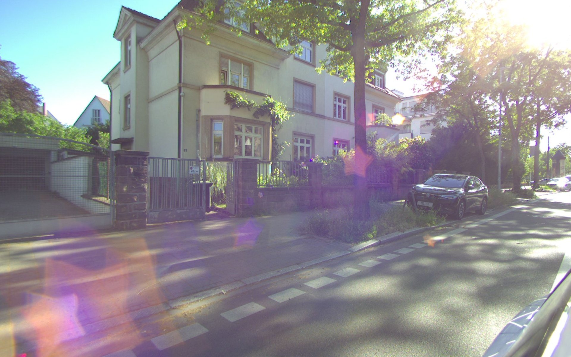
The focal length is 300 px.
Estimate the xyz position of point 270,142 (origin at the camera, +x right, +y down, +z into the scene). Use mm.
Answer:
(-575, -1611, 15345)

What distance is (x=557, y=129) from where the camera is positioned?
32.8 meters

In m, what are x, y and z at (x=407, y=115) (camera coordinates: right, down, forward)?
(17.48, -8.00, 40.94)

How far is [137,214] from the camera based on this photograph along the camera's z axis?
23.3 ft

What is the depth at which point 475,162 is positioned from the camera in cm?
2671

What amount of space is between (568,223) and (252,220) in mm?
10066

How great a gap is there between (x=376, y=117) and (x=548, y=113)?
22157 millimetres

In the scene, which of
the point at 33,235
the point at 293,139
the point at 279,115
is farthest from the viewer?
the point at 293,139

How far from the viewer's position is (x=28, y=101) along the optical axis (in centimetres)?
3773

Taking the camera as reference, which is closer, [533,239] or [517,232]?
[533,239]

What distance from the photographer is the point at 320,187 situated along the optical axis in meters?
11.9

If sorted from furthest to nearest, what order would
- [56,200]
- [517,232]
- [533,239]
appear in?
1. [56,200]
2. [517,232]
3. [533,239]

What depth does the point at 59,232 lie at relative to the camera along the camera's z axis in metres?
6.43

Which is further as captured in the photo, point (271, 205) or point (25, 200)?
point (25, 200)

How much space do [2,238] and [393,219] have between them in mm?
9010

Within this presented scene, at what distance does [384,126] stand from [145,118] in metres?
16.9

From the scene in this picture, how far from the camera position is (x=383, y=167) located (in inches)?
628

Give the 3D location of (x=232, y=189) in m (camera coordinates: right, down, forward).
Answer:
(-1.63, 0.46, 9.73)

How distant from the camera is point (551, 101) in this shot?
3119 centimetres

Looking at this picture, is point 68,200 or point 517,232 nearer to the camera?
point 517,232

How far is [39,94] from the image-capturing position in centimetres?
4020

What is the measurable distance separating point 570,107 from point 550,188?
8.33 meters

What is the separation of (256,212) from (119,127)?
1282 centimetres
